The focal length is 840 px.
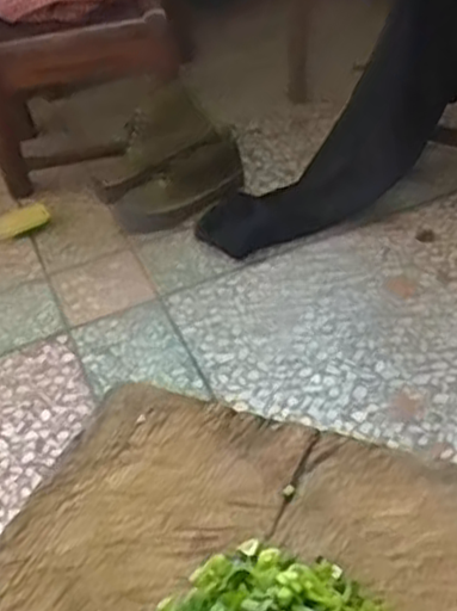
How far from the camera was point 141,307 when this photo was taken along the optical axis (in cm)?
132.5

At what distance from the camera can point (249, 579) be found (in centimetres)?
49.3

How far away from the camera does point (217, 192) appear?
1.407m

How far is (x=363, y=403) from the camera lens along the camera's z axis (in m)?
1.122

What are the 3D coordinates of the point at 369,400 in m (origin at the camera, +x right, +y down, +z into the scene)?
(0.188, 0.126, 1.122)

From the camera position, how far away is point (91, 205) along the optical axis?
1509 millimetres

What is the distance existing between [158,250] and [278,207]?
213mm

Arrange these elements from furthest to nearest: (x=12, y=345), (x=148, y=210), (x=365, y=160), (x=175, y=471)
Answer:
(x=365, y=160) > (x=148, y=210) > (x=12, y=345) > (x=175, y=471)

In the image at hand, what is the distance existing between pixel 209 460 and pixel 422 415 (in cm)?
55.4

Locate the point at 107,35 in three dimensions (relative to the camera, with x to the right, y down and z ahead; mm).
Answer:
(-202, -452, 1381)

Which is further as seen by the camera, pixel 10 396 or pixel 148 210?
pixel 148 210

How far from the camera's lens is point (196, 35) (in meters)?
1.776

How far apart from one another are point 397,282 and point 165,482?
0.752m

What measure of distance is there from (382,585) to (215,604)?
104 mm

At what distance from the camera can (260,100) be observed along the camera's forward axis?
1.673m

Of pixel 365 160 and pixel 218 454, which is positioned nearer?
pixel 218 454

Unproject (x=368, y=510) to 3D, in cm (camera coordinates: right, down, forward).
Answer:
(9.0, 13.1, 54.8)

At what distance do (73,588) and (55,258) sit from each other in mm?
943

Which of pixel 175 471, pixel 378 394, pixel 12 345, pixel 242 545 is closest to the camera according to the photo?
pixel 242 545

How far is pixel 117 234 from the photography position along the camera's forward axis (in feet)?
4.723

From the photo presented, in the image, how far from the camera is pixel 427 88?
1.390 meters

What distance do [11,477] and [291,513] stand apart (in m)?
0.649

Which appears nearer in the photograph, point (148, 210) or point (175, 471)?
point (175, 471)
